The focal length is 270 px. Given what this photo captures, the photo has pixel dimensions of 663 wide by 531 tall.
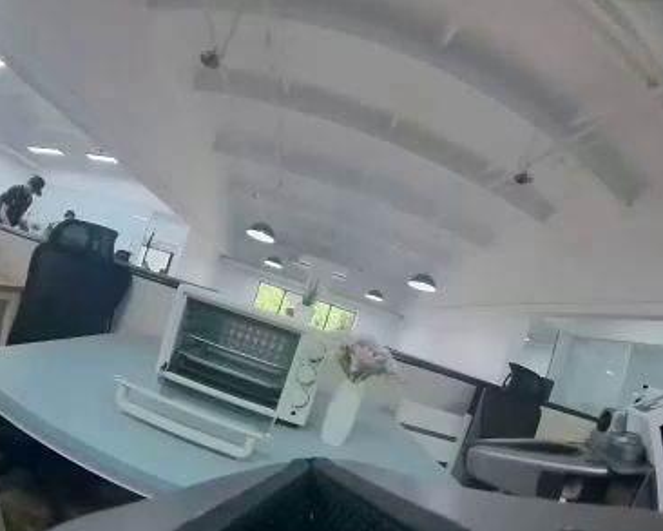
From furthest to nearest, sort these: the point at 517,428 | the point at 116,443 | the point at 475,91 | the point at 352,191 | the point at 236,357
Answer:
1. the point at 352,191
2. the point at 475,91
3. the point at 517,428
4. the point at 236,357
5. the point at 116,443

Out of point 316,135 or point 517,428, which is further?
point 316,135

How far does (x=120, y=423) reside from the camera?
34.4 centimetres

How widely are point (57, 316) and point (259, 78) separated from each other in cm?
334.4

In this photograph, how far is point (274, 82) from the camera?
3.086 metres

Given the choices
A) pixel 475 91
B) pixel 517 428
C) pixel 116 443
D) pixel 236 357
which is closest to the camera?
pixel 116 443

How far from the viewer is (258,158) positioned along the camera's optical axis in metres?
4.371

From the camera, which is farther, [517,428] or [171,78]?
[171,78]

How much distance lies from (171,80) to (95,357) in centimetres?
375.3

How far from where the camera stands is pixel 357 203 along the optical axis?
15.338 ft

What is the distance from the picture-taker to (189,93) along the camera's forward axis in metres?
3.299

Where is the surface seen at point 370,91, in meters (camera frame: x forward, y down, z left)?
(2.900, -1.943, -0.448)

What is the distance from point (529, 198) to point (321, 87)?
9.734 feet

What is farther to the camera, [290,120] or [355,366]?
[290,120]

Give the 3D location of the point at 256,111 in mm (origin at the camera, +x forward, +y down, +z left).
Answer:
(3571, -2162, 986)

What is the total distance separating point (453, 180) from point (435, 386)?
10.840 feet

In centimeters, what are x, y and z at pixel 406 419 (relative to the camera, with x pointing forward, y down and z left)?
(103.6, 64.7, -33.7)

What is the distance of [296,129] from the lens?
12.308ft

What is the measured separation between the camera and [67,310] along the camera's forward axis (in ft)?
2.820

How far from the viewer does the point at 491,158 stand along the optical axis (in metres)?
3.145

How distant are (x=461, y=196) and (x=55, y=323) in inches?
177.45

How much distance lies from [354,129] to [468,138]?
1.394 meters

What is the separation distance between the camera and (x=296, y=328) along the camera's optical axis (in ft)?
2.112
